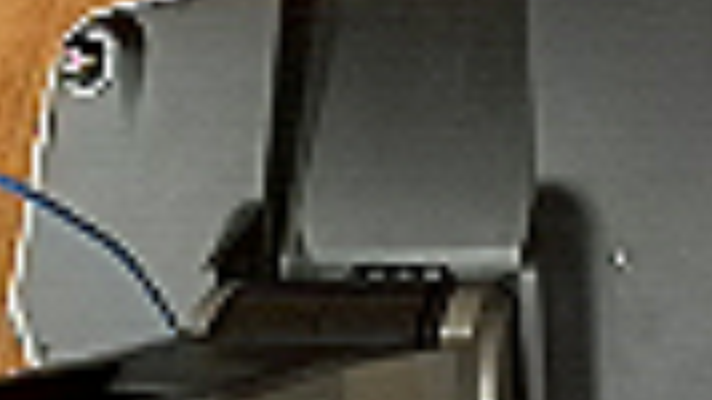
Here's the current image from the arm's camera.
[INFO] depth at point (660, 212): 37.8 centimetres
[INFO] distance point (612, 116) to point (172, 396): 28.8 centimetres
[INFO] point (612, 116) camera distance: 39.9 centimetres
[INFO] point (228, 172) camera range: 53.6 centimetres
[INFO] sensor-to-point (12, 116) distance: 103.8 centimetres
